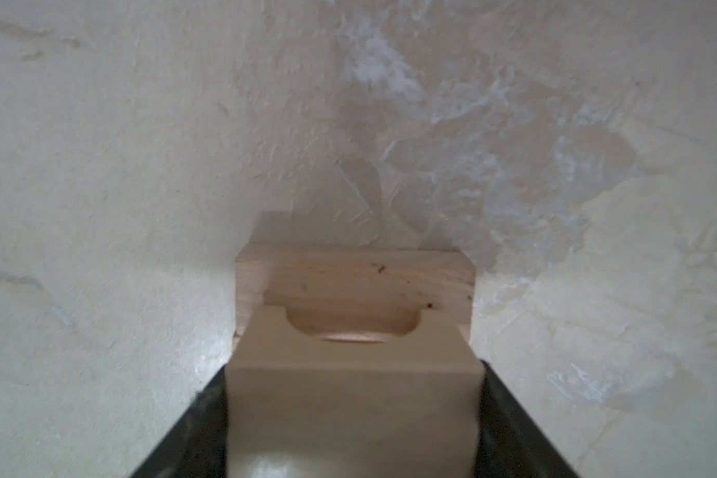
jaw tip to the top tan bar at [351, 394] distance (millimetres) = 16
